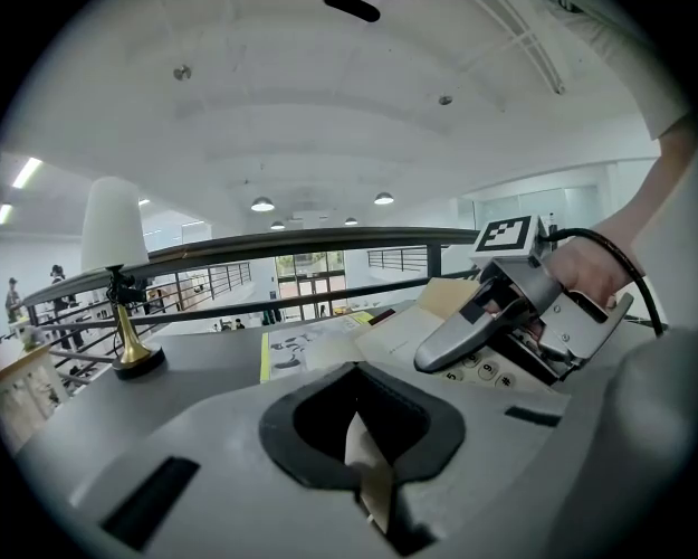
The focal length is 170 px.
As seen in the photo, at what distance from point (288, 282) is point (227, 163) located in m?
5.072

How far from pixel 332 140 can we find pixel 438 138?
2.557 m

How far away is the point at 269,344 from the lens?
30.1 cm

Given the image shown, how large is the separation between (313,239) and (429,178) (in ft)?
17.040

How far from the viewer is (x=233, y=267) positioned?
5.413 metres

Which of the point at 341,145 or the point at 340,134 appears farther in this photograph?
the point at 341,145

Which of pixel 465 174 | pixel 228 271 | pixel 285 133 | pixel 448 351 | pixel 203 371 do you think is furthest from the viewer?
pixel 228 271

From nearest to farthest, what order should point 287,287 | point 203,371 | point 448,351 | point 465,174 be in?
point 448,351
point 203,371
point 465,174
point 287,287

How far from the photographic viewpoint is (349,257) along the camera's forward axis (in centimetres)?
734.8

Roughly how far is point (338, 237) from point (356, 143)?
4.213m

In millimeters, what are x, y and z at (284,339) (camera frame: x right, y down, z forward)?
(-132, 122, 323)

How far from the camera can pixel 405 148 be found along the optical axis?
3.574m

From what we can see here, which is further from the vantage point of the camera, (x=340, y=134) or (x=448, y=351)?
(x=340, y=134)

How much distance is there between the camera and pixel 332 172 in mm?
4530

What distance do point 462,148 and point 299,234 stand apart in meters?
4.765

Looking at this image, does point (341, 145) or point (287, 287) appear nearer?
point (341, 145)

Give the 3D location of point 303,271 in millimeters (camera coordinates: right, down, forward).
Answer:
(-2021, -372, 7327)

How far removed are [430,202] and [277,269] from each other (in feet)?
20.933

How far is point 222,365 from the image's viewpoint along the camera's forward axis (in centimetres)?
25.5

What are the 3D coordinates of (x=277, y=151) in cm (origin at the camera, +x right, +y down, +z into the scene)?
(-170.1, -303.3, 328.9)

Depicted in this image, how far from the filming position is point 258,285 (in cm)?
686.8

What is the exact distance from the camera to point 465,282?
35.7cm

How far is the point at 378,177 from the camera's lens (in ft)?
16.313
